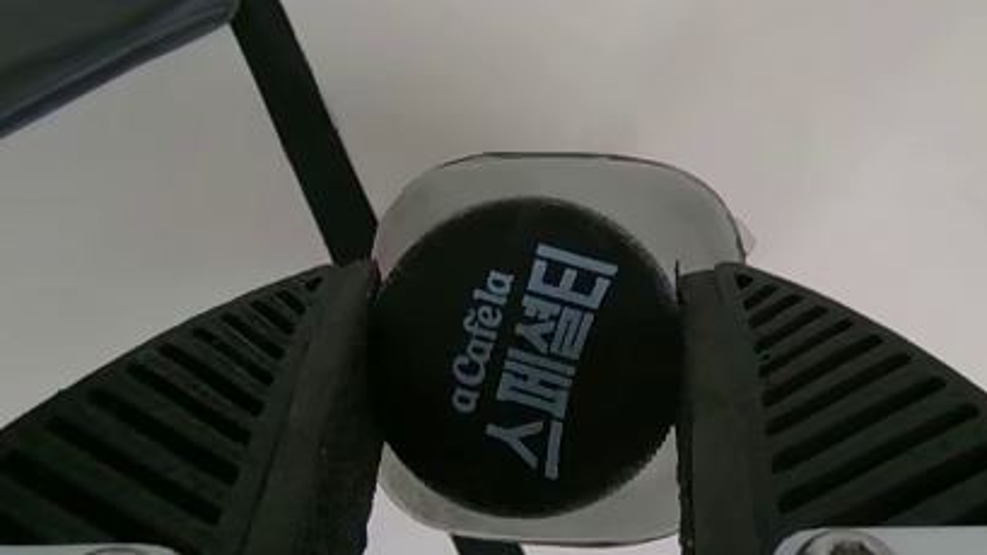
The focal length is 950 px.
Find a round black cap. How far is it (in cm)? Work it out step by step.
Pixel: (527, 339)
Edges: (526, 199), (526, 515)
Size in the image = 515 - 199 = 316 px
Physical size ≈ 3.7 cm
Distance from the camera = focal length * physical size / size in the image = 950 * 3.7 / 316 = 11.1 cm
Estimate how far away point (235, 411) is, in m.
0.089
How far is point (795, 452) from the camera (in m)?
0.085
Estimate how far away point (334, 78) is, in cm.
32.5
